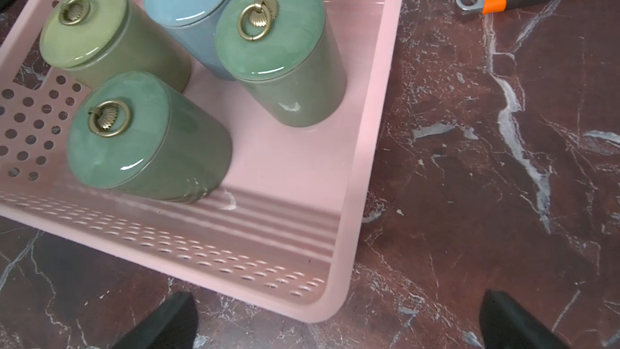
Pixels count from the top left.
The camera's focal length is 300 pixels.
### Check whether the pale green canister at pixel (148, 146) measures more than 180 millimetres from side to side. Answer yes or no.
No

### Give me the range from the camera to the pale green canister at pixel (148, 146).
194 millimetres

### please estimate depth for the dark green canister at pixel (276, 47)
190 millimetres

